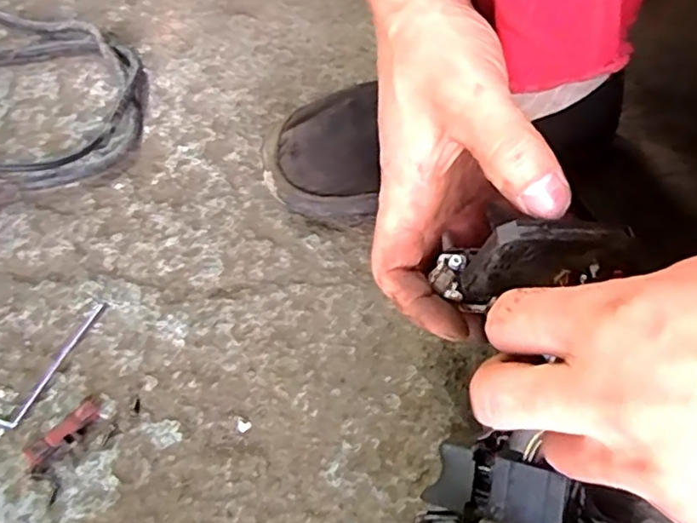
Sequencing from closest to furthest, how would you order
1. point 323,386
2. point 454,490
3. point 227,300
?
point 454,490
point 323,386
point 227,300

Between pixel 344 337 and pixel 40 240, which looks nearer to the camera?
pixel 344 337

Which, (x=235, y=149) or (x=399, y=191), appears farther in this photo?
(x=235, y=149)

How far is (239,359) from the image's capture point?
1.154ft

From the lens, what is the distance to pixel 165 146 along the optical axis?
47.5 cm

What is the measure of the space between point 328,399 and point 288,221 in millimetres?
141

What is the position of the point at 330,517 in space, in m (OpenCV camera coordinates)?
(-0.009, 0.126, 0.294)

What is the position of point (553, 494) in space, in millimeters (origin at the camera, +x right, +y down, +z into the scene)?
(80, 90, 231)

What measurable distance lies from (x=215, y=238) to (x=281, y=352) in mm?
104

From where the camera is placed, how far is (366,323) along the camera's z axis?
14.38 inches

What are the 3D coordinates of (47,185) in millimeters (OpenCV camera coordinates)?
(-218, -55, 433)

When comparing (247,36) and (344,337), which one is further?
(247,36)

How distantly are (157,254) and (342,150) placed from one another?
14.3cm

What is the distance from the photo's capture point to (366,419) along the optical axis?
12.87 inches

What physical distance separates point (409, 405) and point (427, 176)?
0.134 metres

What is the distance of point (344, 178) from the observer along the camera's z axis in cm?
39.4

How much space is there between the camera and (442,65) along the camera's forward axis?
24.3cm

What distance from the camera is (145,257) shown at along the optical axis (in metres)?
0.403

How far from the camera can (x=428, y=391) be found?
338 mm

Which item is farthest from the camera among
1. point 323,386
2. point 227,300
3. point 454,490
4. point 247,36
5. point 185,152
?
point 247,36

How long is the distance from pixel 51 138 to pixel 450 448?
15.87 inches

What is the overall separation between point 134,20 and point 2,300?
1.139 feet

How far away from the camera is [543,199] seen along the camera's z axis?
0.233 metres
